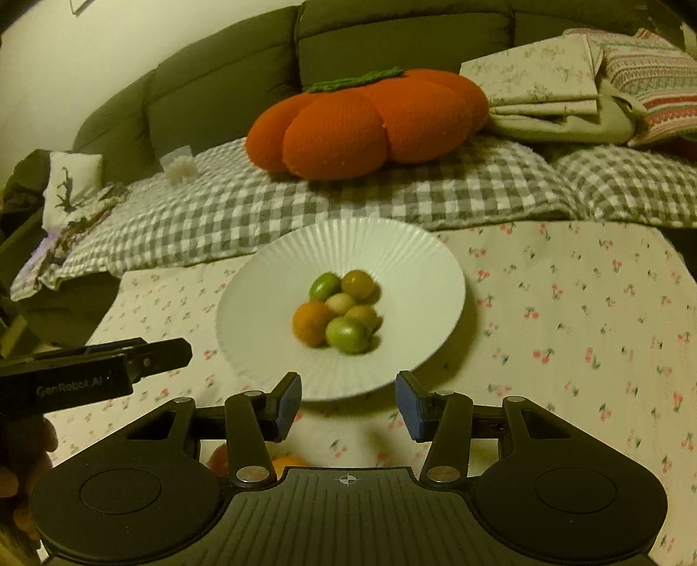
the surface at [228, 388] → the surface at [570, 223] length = 38 cm
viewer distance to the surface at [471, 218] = 33 cm
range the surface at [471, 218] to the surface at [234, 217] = 30 cm
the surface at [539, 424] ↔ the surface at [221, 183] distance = 52 cm
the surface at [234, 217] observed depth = 41 cm
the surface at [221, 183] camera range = 47 cm
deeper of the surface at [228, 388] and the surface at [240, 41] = the surface at [240, 41]
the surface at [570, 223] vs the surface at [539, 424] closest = the surface at [539, 424]
